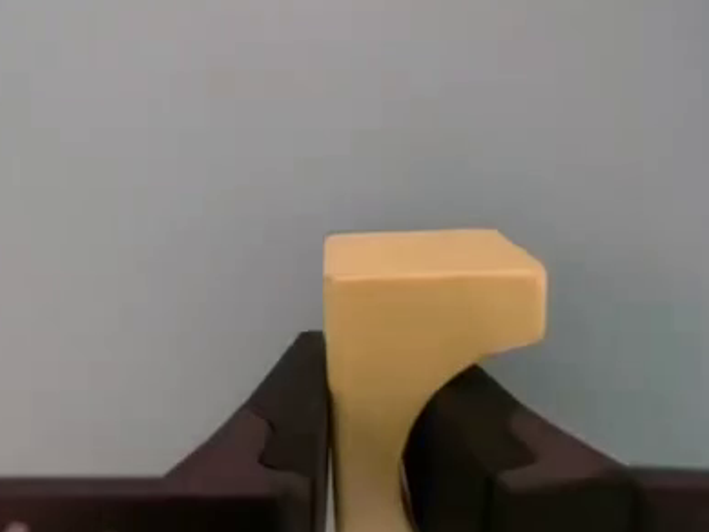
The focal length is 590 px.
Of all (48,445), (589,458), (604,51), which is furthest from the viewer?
(48,445)

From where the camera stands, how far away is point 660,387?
0.124 metres

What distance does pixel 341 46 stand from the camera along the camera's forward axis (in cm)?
12.6

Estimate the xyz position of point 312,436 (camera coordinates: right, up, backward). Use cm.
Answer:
(-0.5, -1.9, -6.7)

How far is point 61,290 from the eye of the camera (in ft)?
0.451

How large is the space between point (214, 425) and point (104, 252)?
4.8cm

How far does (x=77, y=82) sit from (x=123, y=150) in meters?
0.020

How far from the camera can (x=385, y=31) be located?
124 mm

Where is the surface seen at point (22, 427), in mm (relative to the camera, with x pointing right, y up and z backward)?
(-84, -41, -142)

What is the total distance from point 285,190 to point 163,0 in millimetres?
52

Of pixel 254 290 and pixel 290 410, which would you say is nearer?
pixel 290 410

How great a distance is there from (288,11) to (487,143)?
2.01 inches

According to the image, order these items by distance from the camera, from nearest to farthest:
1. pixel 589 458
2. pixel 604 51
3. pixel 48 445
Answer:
pixel 589 458, pixel 604 51, pixel 48 445

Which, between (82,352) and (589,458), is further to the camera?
(82,352)

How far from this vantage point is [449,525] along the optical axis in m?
0.073

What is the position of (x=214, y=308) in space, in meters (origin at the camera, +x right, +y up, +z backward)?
(-0.032, -0.010, -0.133)

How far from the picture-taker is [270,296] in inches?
5.18

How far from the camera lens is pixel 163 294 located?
0.135 metres

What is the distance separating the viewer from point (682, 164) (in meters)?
0.121

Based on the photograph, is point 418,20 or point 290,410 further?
point 418,20

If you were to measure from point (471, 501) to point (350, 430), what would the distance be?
0.021 m

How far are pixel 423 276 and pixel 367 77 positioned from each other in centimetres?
6.3

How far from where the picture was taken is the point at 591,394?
12.6 cm
